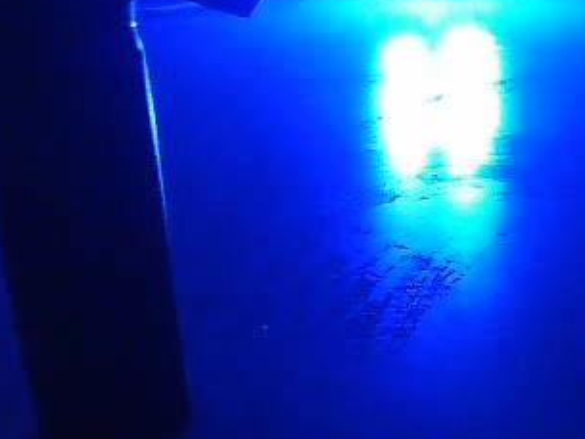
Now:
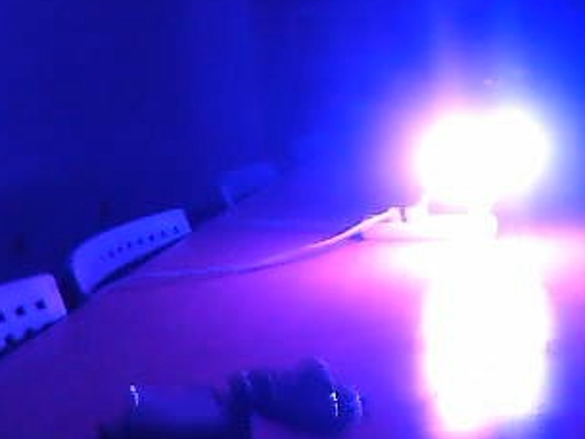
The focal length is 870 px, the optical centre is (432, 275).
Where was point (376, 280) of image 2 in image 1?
[317, 27]
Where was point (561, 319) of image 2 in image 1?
[515, 61]
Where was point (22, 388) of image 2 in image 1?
out of view
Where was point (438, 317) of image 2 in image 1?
[382, 57]
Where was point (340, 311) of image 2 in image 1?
[274, 50]
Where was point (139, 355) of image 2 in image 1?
hidden
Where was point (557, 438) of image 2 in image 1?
[510, 153]
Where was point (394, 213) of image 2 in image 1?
out of view
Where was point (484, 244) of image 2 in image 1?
out of view
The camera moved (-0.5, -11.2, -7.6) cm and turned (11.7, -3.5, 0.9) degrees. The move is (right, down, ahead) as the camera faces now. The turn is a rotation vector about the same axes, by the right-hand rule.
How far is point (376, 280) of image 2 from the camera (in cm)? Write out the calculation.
Match in image 1: (317, 27)
Lens distortion: small
Without the rotation = (317, 27) rotated by (-11.7, 3.5, -0.9) degrees = (372, 213)
Parallax in y = 213 − 280 = -67 px
Pixels from centre = 213 − 275 = -62 px
Depth = (focal length × move down − pixels from centre × move ahead) / parallax = (870 × (-11.2) − (-62) × (-7.6)) / (-67) = (-9744 − 471.2) / (-67) = -10215.2 / (-67) = 152.5 cm
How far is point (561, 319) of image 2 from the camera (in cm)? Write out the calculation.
Match in image 1: (515, 61)
Lens distortion: small
Without the rotation = (515, 61) rotated by (-11.7, 3.5, -0.9) degrees = (564, 240)
Parallax in y = 240 − 319 = -79 px
Pixels from centre = 240 − 275 = -35 px
Depth = (focal length × move down − pixels from centre × move ahead) / parallax = (870 × (-11.2) − (-35) × (-7.6)) / (-79) = (-9744 − 266) / (-79) = -10010 / (-79) = 126.7 cm
